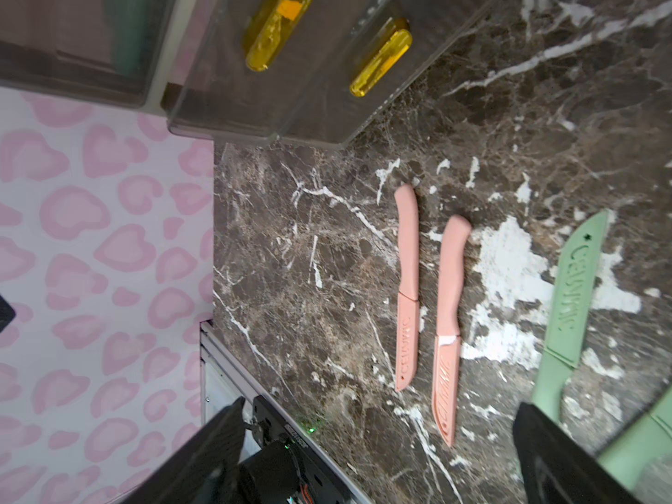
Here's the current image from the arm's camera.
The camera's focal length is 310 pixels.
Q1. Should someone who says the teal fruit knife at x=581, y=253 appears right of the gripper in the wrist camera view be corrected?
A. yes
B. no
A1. B

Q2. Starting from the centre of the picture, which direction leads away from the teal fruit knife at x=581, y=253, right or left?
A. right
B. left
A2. B

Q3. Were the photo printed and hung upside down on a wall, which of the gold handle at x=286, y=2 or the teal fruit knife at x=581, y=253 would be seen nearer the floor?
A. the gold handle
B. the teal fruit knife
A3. A

